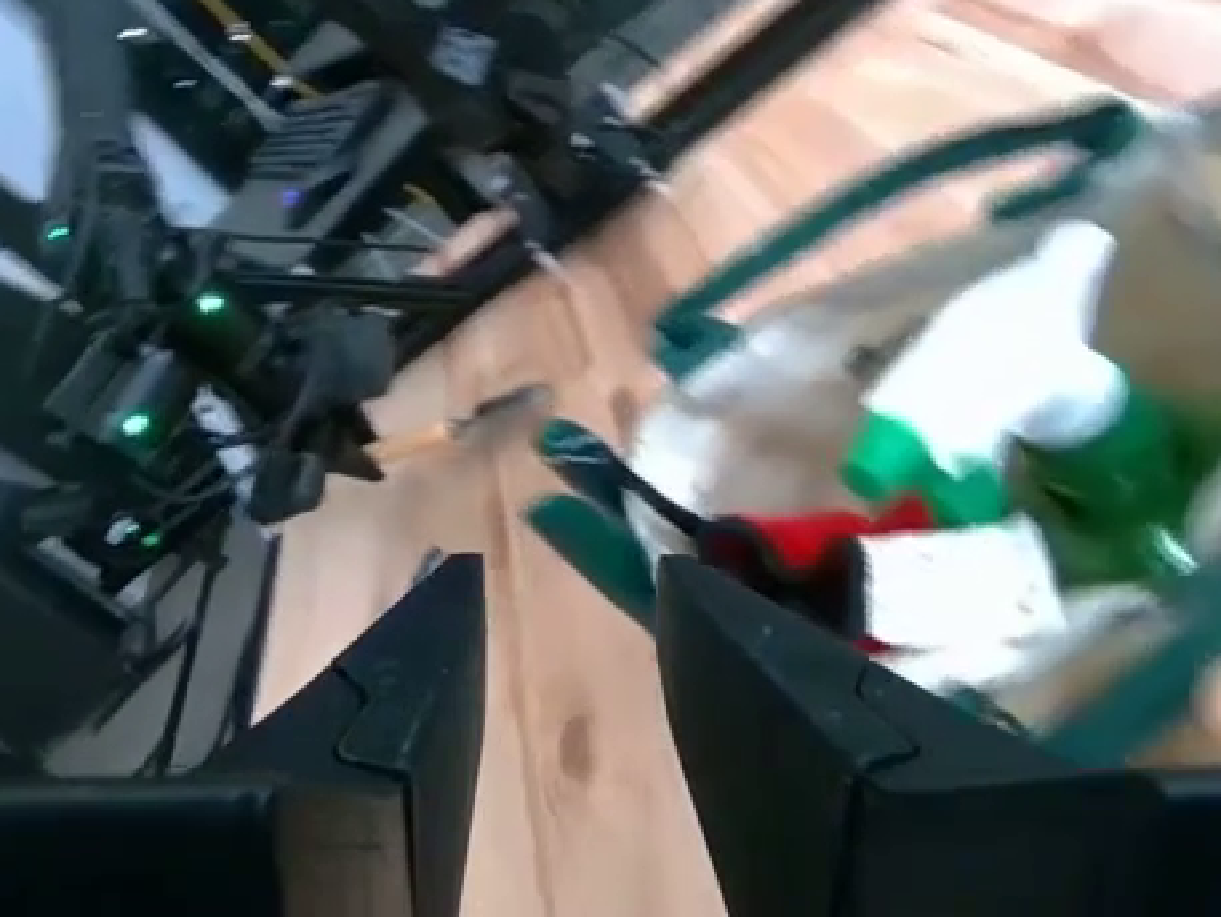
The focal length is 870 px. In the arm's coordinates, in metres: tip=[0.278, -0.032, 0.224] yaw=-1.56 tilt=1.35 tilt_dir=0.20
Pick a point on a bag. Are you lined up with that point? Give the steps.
Bag: pixel (1217, 326)
Going straight down, the gripper lands: below the picture
Gap right in the picture ≈ 0.115 m
Gap up in the picture ≈ 0.119 m
Picture right, in the arm's axes = (cos(yaw), sin(yaw)) = (cos(-1.56), sin(-1.56)) = (0.011, -1.000)
Picture up, in the arm's axes = (-sin(yaw), cos(yaw)) = (1.000, 0.011)
Move = gap right × picture right + gap up × picture up = 0.115 × (0.011, -1.000) + 0.119 × (1.000, 0.011) = (0.120, -0.114) m
Target = tip + move = (0.278, -0.032) + (0.120, -0.114) = (0.398, -0.146) m
Distance to move = √(0.120² + (-0.114)²) = 0.166 m
Lined up (within 0.02 m)? 0.166 ≥ 0.02, so no
